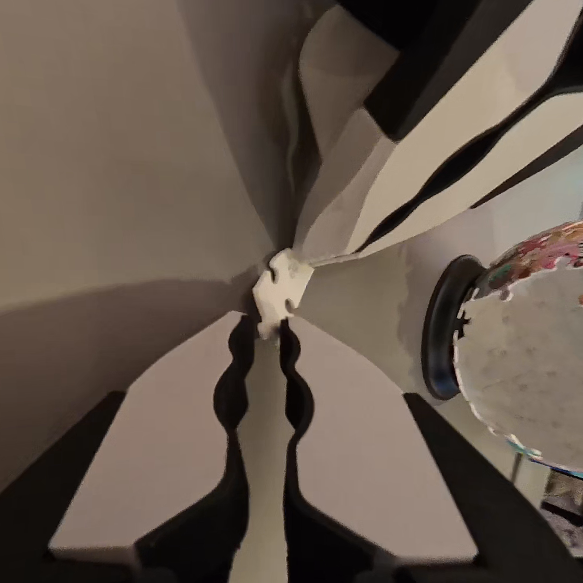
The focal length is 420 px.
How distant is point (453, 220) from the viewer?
0.25 metres

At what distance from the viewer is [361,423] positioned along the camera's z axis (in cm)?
8.3

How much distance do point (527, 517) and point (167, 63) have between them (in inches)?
5.15

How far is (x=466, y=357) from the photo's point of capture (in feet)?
0.75

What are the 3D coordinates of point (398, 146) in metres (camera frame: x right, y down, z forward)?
(0.025, -0.033, 0.110)

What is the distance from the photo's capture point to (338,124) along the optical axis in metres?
0.13

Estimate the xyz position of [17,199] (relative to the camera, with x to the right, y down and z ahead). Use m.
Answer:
(-0.061, -0.019, 0.094)

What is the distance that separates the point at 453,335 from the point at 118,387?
0.19 meters

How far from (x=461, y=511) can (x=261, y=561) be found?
12.7 cm

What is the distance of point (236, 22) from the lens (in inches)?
5.34

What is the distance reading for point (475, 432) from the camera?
1.053ft

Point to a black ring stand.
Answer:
[439,331]

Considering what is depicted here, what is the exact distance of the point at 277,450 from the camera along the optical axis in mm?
161

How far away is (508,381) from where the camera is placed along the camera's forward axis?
0.681 ft
